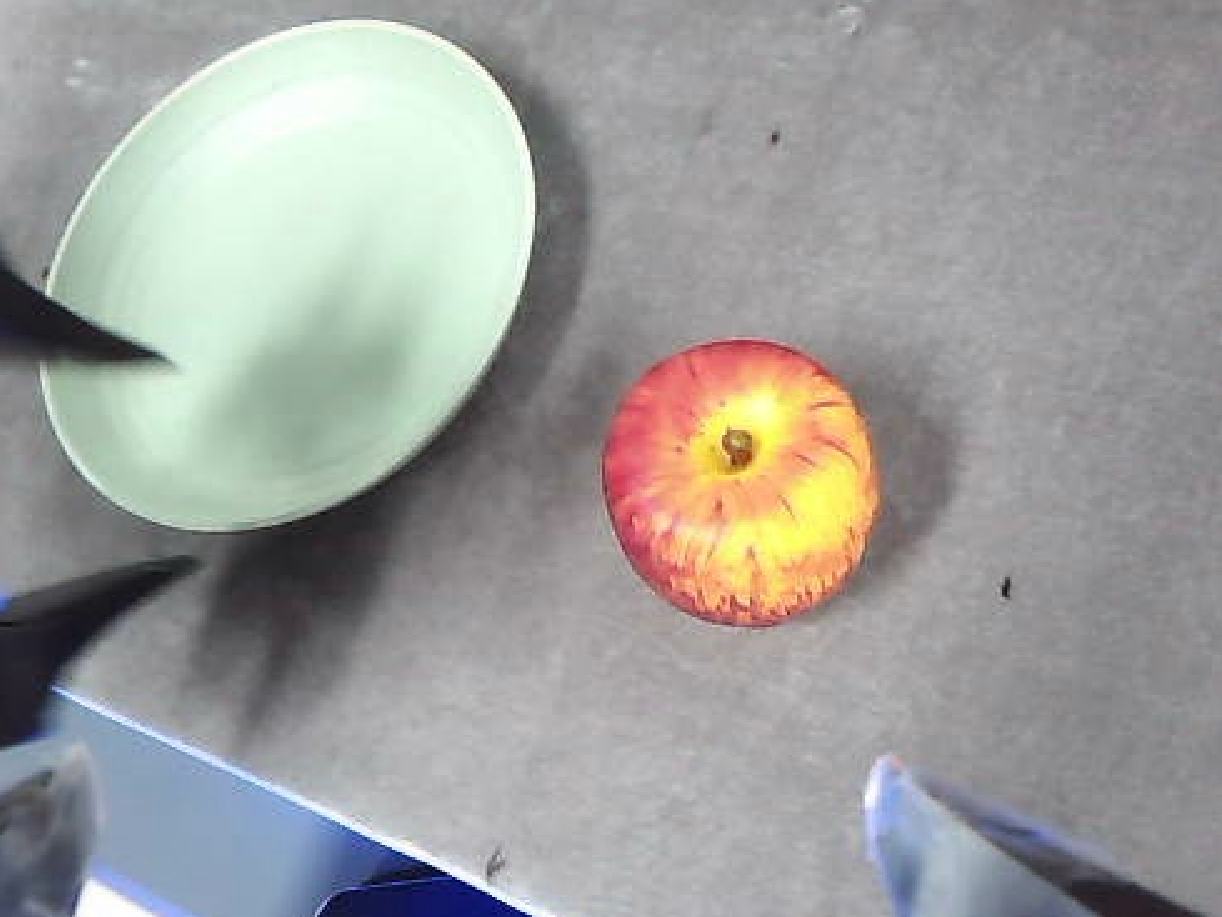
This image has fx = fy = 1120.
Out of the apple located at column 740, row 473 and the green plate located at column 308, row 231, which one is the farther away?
green plate
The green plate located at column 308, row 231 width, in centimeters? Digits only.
20.1
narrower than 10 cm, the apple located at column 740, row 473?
Yes
